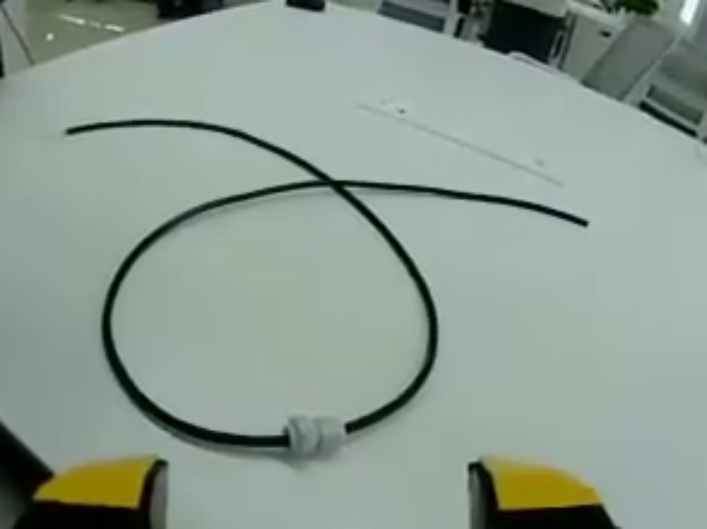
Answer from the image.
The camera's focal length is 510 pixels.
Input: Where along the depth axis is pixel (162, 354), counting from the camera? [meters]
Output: 0.301 m
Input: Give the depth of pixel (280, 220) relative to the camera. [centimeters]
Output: 43.3 cm
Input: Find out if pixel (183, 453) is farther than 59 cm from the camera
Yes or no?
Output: no
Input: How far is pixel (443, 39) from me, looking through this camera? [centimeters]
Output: 108.9 cm
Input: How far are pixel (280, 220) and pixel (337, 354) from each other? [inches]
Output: 5.9 in
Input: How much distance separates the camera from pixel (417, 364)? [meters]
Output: 0.338 m
